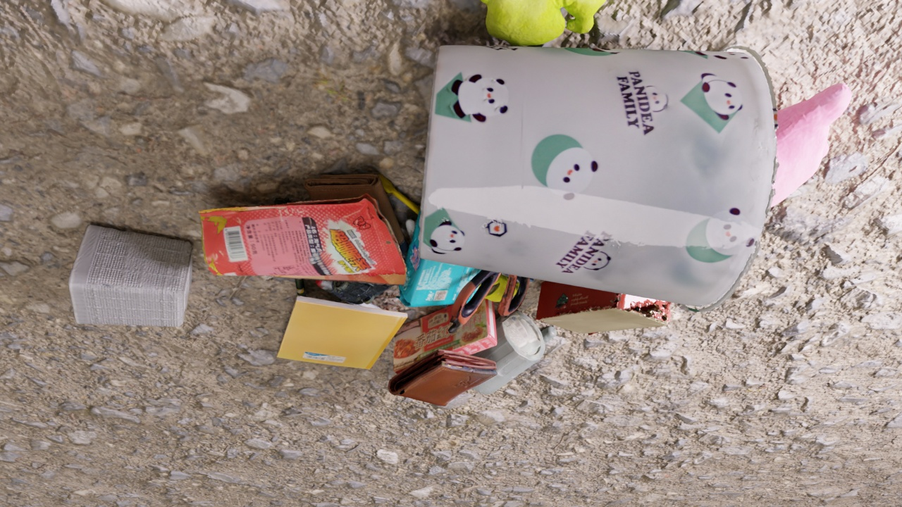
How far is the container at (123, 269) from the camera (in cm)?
75.3
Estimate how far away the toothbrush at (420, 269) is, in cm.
80.2
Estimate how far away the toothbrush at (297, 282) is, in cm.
78.4
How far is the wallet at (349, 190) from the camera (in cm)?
71.6
